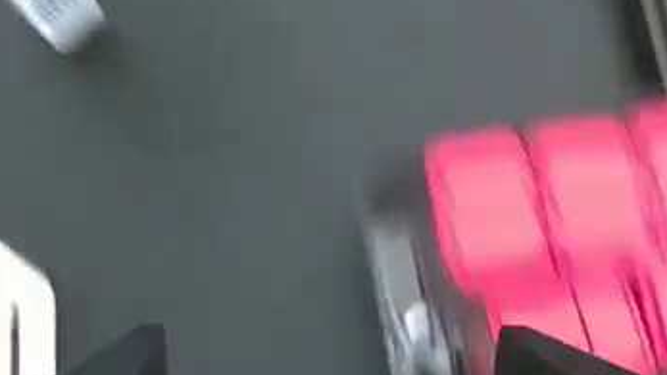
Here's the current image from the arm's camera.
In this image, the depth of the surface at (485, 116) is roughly 0.415 meters.
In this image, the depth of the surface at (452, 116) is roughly 0.415 meters.
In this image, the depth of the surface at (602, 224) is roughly 0.300 meters.
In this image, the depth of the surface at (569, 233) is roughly 0.299 meters.
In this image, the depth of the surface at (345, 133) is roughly 0.412 meters.
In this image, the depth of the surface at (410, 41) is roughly 0.434 meters.
